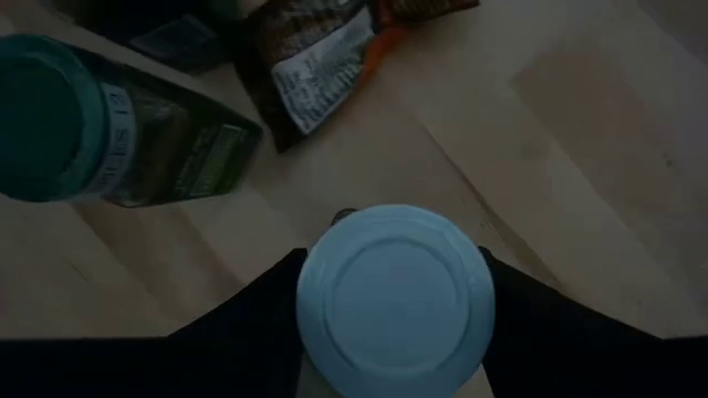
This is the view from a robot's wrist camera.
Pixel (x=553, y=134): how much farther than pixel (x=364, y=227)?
10.3 centimetres
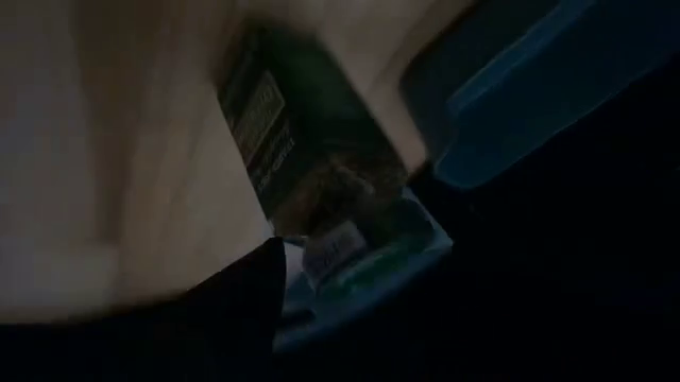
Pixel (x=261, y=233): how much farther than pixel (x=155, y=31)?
18.6 centimetres
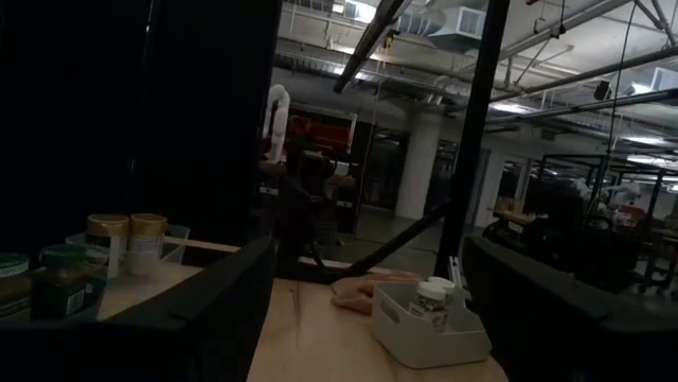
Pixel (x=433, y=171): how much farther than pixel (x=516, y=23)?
145.7 centimetres
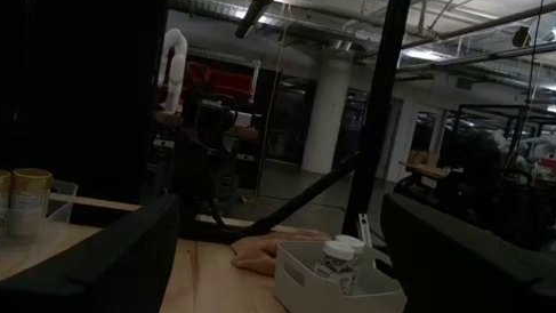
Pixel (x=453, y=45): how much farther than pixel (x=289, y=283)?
481.8 centimetres
